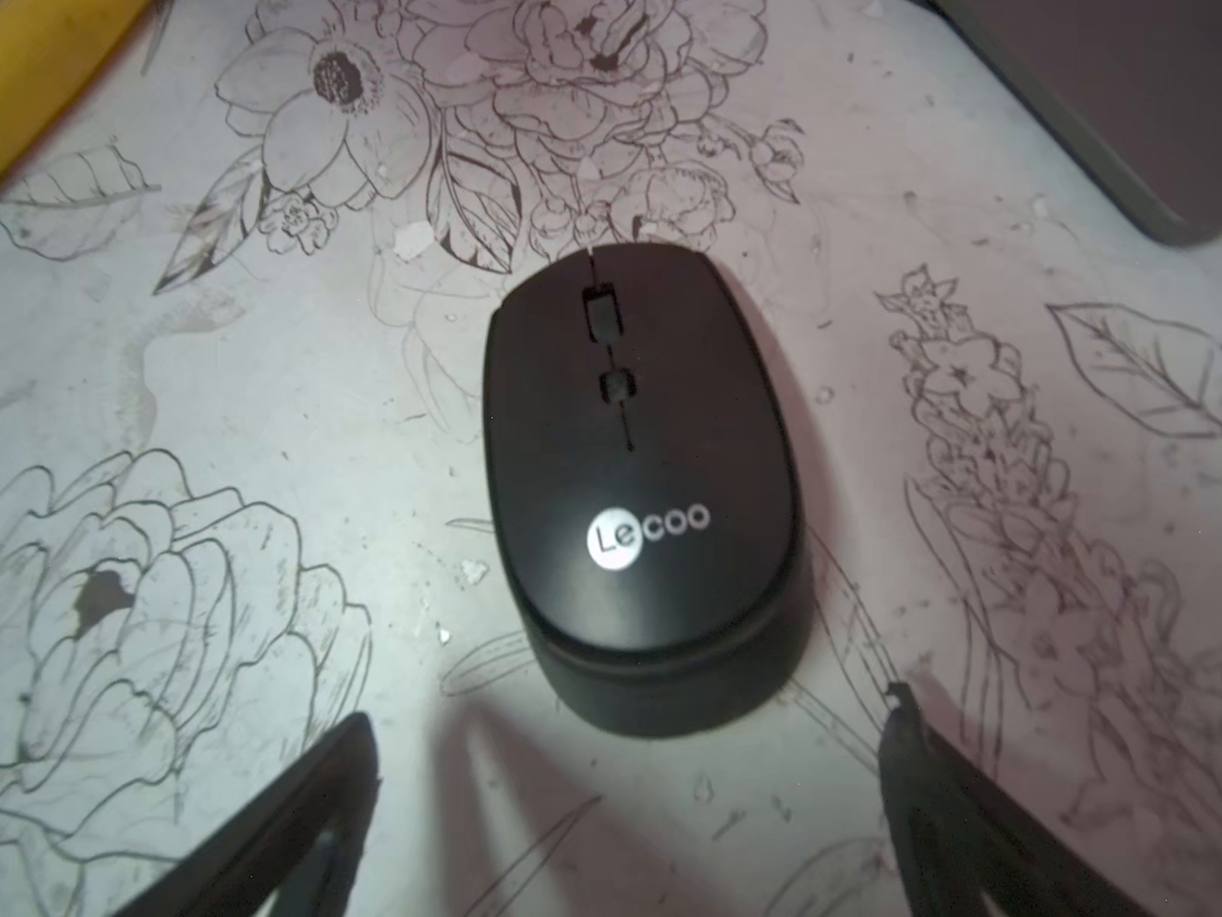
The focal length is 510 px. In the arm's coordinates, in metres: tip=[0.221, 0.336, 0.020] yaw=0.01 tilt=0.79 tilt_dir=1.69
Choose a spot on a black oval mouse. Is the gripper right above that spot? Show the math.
Black oval mouse: at (638, 477)
Where the gripper would land: (627, 743)
Error right in the image ~ 0.004 m
Error up in the image ~ 0.042 m
Image right, in the arm's axes = (cos(yaw), sin(yaw)) = (cos(0.01), sin(0.01)) = (1.000, 0.010)
Image up, in the arm's axes = (-sin(yaw), cos(yaw)) = (-0.010, 1.000)
Move = error right * image right + error up * image up = 0.004 * (1.000, 0.010) + 0.042 * (-0.010, 1.000) = (0.004, 0.042) m
Target = tip + move = (0.221, 0.336) + (0.004, 0.042) = (0.225, 0.378) m
Distance to move = sqrt(0.004**2 + 0.042**2) = 0.042 m
Lined up (within 0.02 m)? 0.042 >= 0.02, so no
